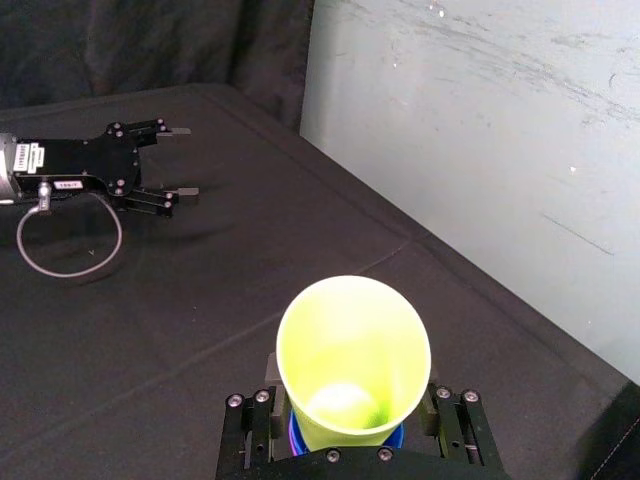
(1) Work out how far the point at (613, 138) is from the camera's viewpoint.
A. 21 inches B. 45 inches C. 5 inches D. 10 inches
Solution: A. 21 inches
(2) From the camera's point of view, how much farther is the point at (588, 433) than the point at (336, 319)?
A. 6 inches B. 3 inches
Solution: A. 6 inches
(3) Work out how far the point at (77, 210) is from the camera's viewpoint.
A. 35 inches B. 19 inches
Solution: B. 19 inches
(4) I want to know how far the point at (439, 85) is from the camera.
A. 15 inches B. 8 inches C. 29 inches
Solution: C. 29 inches
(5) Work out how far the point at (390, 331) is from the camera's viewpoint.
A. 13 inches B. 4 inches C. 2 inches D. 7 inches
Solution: D. 7 inches
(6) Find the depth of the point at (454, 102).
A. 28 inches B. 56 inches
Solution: A. 28 inches
